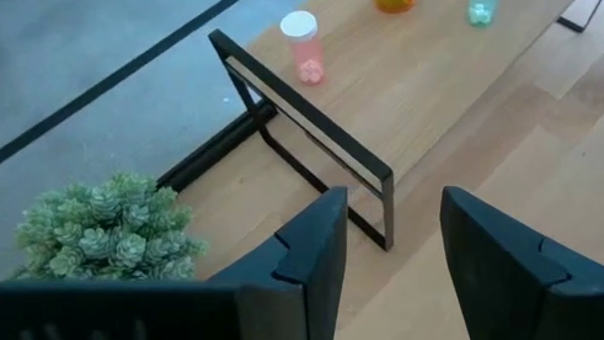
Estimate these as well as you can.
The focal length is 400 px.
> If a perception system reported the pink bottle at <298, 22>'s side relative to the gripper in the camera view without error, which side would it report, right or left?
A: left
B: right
A: left
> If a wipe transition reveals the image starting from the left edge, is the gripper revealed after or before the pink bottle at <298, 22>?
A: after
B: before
A: after
